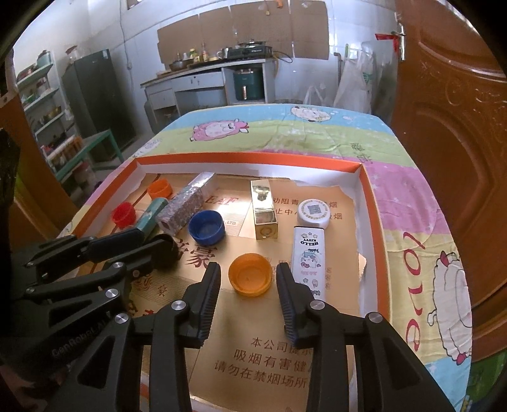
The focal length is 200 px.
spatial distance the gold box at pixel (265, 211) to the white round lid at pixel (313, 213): 4.1 centimetres
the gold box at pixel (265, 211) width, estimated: 1.8 centimetres
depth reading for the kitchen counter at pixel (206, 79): 126.4 centimetres
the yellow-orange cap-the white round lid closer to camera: The yellow-orange cap
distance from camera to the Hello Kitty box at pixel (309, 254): 13.4 centimetres
